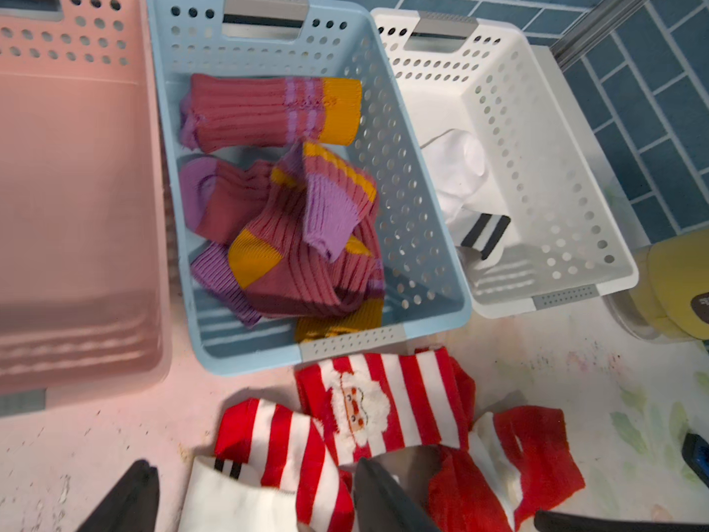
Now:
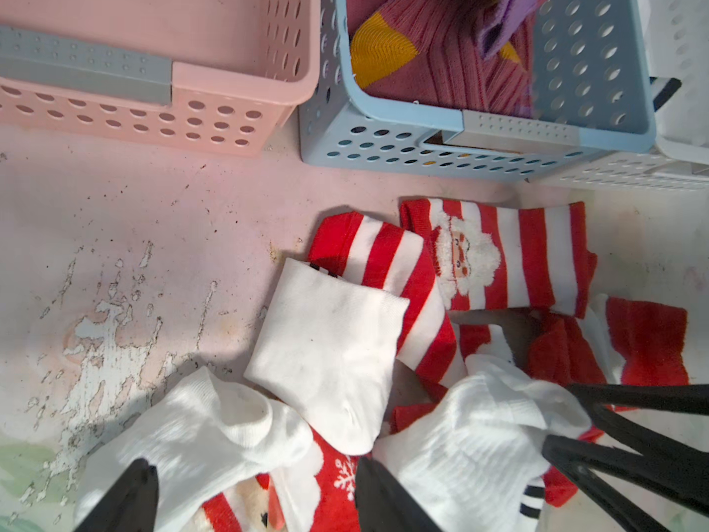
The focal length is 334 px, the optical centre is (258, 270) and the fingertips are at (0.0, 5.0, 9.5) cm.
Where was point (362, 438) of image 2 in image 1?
out of view
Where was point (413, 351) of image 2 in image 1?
[319, 520]
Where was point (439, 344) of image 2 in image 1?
[339, 514]
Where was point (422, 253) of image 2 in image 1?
[310, 431]
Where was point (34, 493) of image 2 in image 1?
out of view
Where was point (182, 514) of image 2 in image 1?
out of view
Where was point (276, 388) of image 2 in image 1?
out of view
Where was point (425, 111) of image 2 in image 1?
[268, 355]
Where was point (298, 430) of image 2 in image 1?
out of view
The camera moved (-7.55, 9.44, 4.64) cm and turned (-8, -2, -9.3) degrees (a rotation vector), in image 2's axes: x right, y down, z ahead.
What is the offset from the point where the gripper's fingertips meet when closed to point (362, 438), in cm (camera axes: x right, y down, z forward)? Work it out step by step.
Same point in image 1: out of view, so can't triangulate
Depth by eye ≈ 19.6 cm
Right of the camera ≈ 6.1 cm
Down from the camera ≈ 9.1 cm
Offset = (right, down, depth) - fingertips = (6.1, 9.1, 19.6) - (0.0, 5.0, 9.5) = (6.1, 4.1, 10.1) cm
Would closing now pinch that exact spot? no
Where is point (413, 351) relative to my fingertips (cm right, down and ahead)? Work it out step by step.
Same point in image 1: (319, 520)
Lens distortion: small
Without the rotation = (319, 520) rotated by (8, 2, 9.3) degrees = (291, 461)
Parallax in x = 291 - 413 = -122 px
Pixels from centre = 291 - 258 = 33 px
Depth = (focal length × move right - pixels from centre × move ahead) / parallax = (334 × (-7.55) - 33 × 4.64) / (-122) = (-2521.7 - 153.12) / (-122) = -2674.82 / (-122) = 21.9 cm
Right of the camera ≈ 10.2 cm
Down from the camera ≈ 4.9 cm
Offset = (right, down, depth) - fingertips = (10.2, 4.9, 21.9) - (0.0, 5.0, 9.5) = (10.2, -0.1, 12.4) cm
Would closing now pinch that exact spot? no
